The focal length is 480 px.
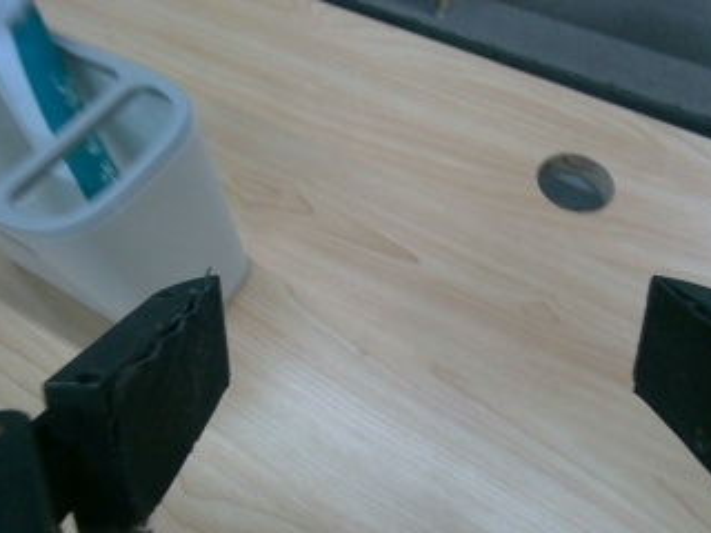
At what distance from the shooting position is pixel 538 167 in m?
0.312

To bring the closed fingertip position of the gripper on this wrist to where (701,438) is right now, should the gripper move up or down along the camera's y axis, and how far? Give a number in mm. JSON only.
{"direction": "down", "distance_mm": 21}

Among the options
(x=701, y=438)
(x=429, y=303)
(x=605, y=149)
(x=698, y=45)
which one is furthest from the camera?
(x=698, y=45)

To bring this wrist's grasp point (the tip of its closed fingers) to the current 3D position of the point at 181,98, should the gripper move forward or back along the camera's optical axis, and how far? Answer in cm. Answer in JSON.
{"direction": "forward", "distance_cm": 7.4}

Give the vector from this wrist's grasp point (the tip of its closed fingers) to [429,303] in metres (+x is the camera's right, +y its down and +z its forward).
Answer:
(0.024, 0.014, 0.153)

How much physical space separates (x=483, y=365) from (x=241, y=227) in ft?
0.530

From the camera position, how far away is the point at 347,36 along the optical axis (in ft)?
1.269

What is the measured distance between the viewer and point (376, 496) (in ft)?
0.714

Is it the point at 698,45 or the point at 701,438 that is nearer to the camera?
the point at 701,438

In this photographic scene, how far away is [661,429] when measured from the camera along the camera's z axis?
22.5cm

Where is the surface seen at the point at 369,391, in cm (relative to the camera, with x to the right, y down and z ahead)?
(0.8, 6.3, 24.1)

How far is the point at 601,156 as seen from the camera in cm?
31.5

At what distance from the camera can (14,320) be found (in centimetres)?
27.0

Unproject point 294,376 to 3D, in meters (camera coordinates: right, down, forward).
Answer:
(-0.030, 0.056, 0.247)

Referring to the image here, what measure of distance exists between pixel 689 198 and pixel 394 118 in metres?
0.202

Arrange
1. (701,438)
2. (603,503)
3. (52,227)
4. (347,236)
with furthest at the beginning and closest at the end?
(347,236) > (603,503) > (52,227) > (701,438)

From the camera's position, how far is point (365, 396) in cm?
24.0

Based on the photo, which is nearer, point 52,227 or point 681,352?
point 681,352

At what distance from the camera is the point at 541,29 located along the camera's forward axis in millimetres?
1355

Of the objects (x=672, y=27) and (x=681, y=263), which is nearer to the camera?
(x=681, y=263)

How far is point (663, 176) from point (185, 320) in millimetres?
329

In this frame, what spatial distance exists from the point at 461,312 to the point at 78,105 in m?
0.206

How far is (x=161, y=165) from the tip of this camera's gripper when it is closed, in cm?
11.5

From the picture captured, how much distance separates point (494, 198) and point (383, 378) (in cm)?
13.5

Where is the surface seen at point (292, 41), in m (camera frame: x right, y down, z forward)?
(-0.049, -0.179, 0.386)

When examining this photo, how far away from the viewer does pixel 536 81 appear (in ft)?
1.163

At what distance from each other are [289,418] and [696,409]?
19.2 centimetres
